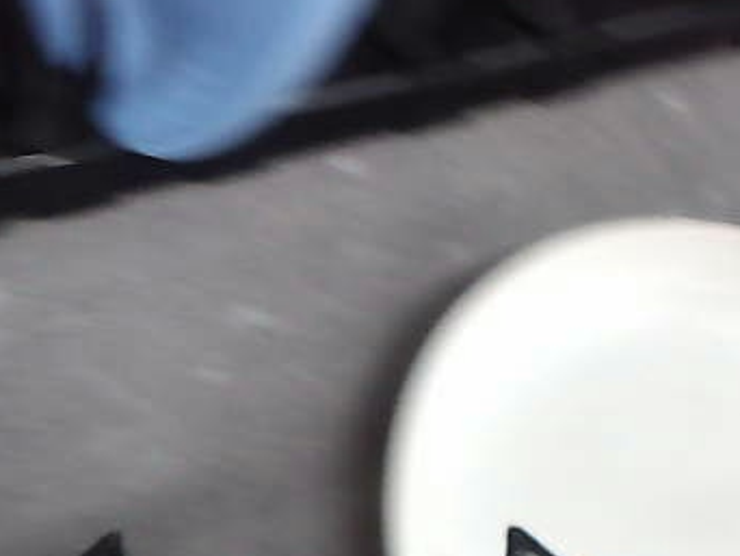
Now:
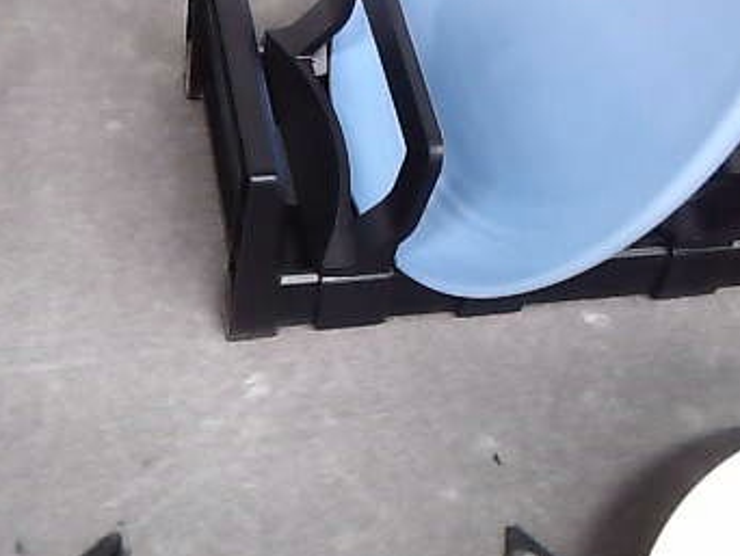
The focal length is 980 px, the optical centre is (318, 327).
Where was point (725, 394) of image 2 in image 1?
[488, 221]
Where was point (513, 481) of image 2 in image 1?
[282, 352]
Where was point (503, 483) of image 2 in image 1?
[271, 357]
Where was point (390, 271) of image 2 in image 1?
[110, 145]
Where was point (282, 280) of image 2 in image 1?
out of view
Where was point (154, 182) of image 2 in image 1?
out of view
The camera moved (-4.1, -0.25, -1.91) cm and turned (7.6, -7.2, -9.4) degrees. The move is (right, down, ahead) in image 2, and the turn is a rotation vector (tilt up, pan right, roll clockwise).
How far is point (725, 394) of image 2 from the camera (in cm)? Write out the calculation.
Match in image 1: (488, 221)
Lens distortion: small
Without the rotation = (488, 221) rotated by (-7.6, 7.2, 9.4) degrees = (622, 390)
Parallax in x = 622 - 725 = -103 px
Pixels from centre = 622 - 318 = 304 px
Depth = (focal length * move right - pixels from centre * move ahead) / parallax = (980 * (-4.1) - 304 * (-1.91)) / (-103) = (-4018 - (-580.64)) / (-103) = -3437.36 / (-103) = 33.4 cm
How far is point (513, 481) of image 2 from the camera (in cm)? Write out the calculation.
Match in image 1: (282, 352)
Lens distortion: small
Without the rotation = (282, 352) rotated by (-7.6, 7.2, 9.4) degrees = (391, 487)
Parallax in x = 391 - 513 = -122 px
Pixels from centre = 391 - 318 = 73 px
Depth = (focal length * move right - pixels from centre * move ahead) / parallax = (980 * (-4.1) - 73 * (-1.91)) / (-122) = (-4018 - (-139.43)) / (-122) = -3878.57 / (-122) = 31.8 cm
